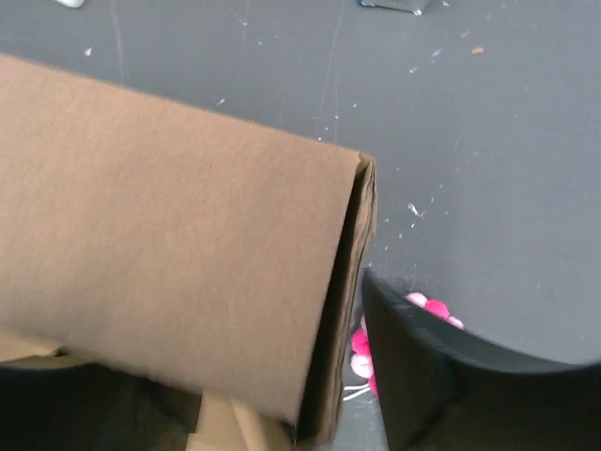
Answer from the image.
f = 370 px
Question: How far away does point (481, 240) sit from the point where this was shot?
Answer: About 251 mm

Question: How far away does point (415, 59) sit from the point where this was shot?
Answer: About 273 mm

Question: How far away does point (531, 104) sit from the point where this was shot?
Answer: About 265 mm

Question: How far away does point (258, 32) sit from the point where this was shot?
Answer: About 280 mm

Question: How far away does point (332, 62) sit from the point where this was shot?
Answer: About 274 mm

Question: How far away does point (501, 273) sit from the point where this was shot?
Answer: About 248 mm

